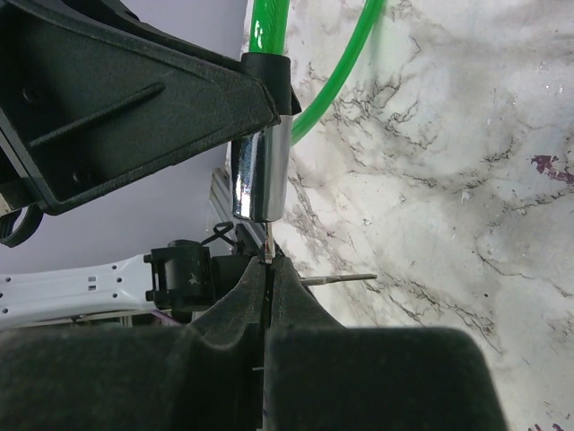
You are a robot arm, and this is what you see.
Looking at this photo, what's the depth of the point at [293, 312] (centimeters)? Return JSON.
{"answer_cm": 8.5}
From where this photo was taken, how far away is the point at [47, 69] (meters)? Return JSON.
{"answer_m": 0.114}
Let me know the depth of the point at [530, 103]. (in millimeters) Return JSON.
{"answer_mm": 181}
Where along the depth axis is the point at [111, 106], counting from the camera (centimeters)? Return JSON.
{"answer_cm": 11.2}
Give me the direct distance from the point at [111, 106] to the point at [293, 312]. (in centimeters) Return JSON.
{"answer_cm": 8.7}
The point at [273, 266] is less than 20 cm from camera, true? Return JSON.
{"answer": true}
